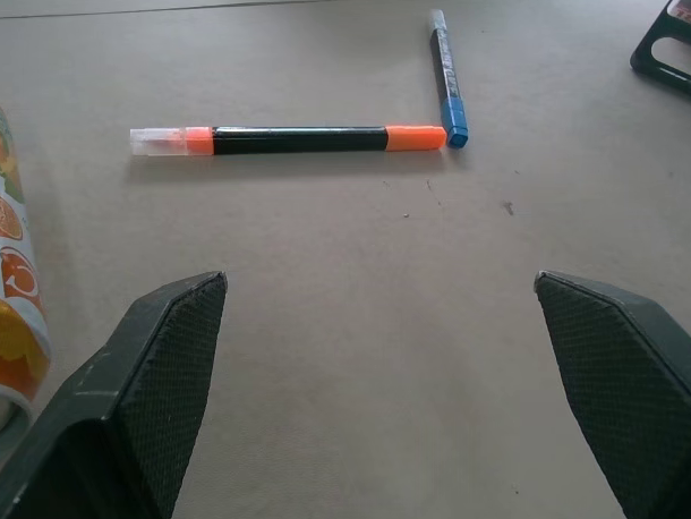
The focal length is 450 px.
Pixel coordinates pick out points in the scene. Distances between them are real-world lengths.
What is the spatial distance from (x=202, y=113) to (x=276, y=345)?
0.115 m

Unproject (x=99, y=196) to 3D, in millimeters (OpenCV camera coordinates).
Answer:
(-88, -22, 157)

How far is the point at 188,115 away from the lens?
0.632 feet

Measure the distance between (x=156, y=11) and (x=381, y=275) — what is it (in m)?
0.197

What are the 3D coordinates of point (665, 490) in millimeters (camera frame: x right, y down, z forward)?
(45, 32, 62)

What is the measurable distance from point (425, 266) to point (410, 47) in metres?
0.166

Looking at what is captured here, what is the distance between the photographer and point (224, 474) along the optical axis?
4.37 inches

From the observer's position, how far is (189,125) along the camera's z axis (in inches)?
7.43

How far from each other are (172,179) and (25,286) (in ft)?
0.217

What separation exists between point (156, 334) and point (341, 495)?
0.074 meters

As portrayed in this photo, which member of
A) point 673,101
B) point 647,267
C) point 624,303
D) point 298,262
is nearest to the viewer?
point 624,303

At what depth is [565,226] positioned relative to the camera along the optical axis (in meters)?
0.199

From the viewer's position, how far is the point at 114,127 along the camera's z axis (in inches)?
7.07

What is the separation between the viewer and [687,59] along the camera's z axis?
325 millimetres

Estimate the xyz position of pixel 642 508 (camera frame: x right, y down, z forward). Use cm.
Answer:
(4.4, 3.7, 6.6)

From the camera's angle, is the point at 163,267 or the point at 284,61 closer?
the point at 163,267

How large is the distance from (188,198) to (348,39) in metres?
0.155

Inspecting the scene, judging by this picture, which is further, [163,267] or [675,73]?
[675,73]

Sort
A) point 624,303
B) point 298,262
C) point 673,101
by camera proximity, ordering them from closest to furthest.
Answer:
1. point 624,303
2. point 298,262
3. point 673,101

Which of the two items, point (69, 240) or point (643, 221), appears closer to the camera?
point (69, 240)

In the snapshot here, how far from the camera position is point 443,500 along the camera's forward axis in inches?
4.68

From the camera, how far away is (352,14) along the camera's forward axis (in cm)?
28.3

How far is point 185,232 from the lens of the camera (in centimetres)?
15.6
